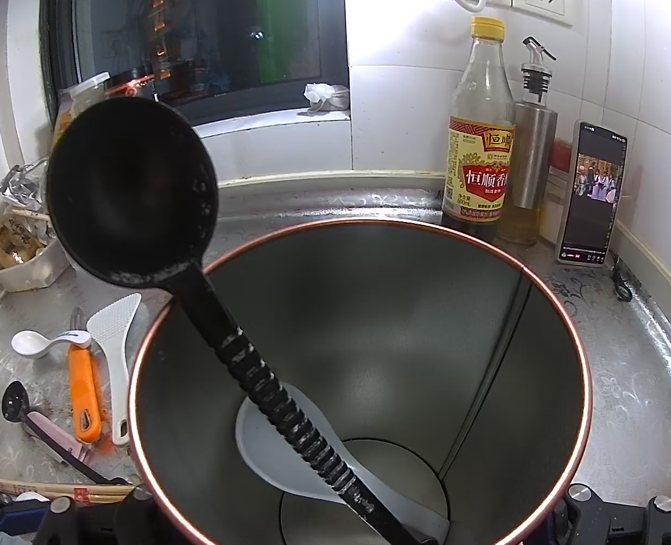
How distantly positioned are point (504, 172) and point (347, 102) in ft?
0.75

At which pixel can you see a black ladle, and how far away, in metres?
(135, 187), 0.075 metres

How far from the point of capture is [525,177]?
31.5cm

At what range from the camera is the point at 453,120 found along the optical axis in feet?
0.92

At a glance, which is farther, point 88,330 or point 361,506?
point 88,330

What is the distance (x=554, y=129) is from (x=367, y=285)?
1.032ft

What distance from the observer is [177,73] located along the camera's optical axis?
1.494 feet

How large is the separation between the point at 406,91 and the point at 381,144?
76 millimetres

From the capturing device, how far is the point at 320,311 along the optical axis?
0.414ft

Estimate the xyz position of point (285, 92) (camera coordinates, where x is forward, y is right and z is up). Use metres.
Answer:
(0.452, -0.078, 0.275)

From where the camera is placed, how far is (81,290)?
35.3cm

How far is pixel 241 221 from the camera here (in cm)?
43.1

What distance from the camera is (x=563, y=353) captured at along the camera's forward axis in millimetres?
80

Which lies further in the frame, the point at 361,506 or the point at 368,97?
the point at 368,97

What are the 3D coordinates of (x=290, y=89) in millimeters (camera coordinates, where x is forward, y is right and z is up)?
(449, -70, 279)

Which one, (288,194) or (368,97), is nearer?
(368,97)

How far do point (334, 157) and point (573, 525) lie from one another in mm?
418

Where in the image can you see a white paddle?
(271, 447)

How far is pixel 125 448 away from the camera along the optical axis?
0.17m
